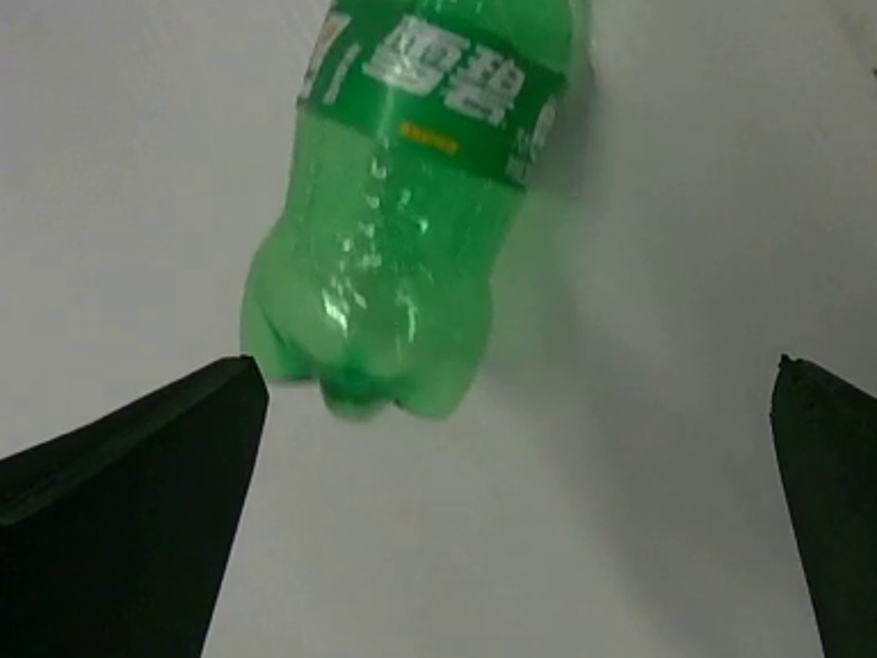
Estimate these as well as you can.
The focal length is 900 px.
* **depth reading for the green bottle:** 7.6 inches
